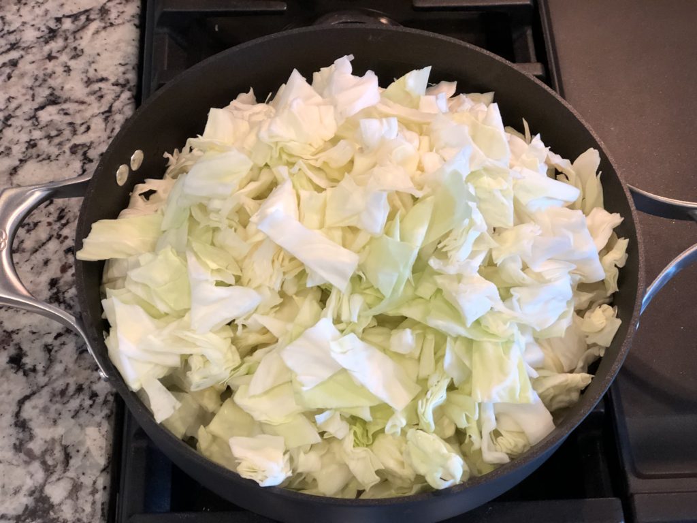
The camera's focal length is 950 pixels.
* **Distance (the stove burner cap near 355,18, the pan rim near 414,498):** 377 mm.
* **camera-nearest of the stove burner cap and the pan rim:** The pan rim.
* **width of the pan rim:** 294 mm.
